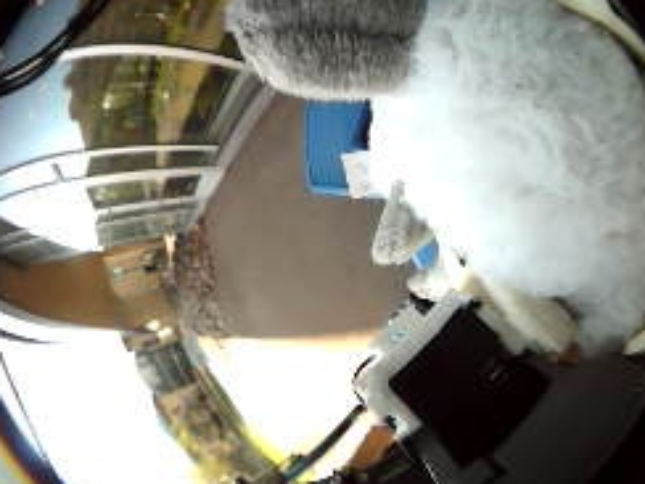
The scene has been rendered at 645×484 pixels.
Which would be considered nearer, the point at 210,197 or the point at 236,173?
the point at 236,173

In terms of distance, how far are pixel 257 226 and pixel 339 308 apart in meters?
1.275

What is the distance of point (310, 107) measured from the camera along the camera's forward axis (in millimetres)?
789

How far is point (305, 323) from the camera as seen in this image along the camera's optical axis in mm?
1991

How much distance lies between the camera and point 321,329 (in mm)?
1840

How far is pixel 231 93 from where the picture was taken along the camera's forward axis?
148.1 centimetres

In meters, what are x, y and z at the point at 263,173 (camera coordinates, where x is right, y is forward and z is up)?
(-0.614, 1.944, 0.697)

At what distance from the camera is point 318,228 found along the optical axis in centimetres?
159.5

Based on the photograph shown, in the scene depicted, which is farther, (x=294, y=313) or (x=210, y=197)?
(x=210, y=197)

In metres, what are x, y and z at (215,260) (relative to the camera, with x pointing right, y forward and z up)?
(-2.013, 3.549, -0.382)

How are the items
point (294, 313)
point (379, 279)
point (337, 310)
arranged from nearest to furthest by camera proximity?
point (379, 279), point (337, 310), point (294, 313)

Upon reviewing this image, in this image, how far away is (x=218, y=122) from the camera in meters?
1.810

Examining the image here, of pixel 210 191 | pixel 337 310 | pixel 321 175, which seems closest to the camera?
pixel 321 175

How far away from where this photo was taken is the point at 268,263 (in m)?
2.212

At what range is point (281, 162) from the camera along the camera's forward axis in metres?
1.723

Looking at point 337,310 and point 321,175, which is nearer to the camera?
point 321,175

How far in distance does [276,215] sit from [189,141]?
1.324 m

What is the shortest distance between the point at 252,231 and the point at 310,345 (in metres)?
1.432

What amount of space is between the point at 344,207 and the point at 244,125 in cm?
141.1

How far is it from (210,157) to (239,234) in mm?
1080

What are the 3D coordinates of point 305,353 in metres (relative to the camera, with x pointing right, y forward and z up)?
(-0.190, 2.107, -1.240)

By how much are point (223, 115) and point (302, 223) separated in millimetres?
1455

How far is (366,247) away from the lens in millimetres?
1341
